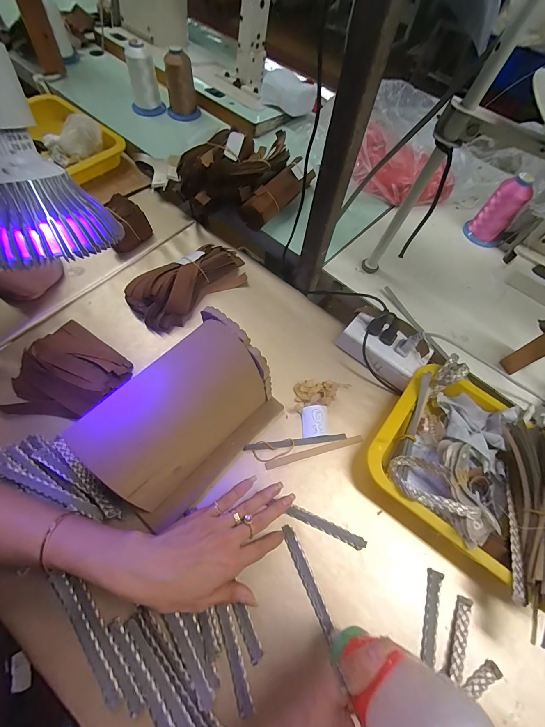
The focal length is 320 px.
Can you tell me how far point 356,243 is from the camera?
556 mm

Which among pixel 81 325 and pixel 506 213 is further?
pixel 506 213

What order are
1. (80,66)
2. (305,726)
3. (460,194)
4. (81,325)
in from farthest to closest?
(80,66) > (460,194) > (81,325) > (305,726)

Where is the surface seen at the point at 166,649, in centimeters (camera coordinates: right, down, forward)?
(-10.1, 27.0, 30.5)

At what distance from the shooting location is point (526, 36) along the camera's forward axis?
1.39 metres

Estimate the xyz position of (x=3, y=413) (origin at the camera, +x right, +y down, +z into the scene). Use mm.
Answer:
(-332, 62, 398)

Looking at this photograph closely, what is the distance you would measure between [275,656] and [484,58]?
0.61 metres

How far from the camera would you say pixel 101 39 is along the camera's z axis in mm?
703

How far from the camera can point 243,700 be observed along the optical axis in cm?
29.8

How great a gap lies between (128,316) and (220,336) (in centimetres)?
20.3

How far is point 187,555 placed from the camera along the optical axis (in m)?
0.29

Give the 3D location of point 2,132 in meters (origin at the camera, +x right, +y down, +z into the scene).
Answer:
(-0.140, -0.120, 0.168)

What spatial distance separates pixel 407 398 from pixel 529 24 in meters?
1.95

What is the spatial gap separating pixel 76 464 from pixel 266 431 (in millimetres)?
225

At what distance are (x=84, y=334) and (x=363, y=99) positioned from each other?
0.44 metres

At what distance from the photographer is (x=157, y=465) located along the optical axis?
1.057 ft

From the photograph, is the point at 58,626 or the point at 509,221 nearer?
the point at 58,626

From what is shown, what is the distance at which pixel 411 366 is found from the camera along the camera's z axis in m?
0.45

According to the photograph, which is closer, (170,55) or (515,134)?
(515,134)

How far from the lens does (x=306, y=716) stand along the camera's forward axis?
0.781 ft

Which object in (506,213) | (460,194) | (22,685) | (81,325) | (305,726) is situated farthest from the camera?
(460,194)

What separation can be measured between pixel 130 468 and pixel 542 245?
0.70 metres

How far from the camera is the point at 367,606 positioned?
1.119 ft
